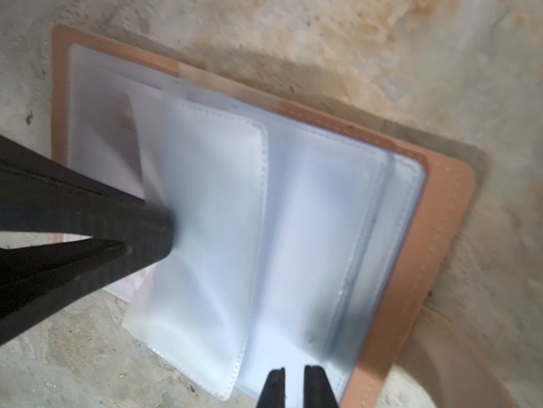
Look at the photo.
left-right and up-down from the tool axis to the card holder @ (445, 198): 4.3 centimetres right, then 4.8 centimetres up.
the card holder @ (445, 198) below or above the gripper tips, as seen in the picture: Above.
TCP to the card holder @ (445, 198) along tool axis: 1.8 centimetres.
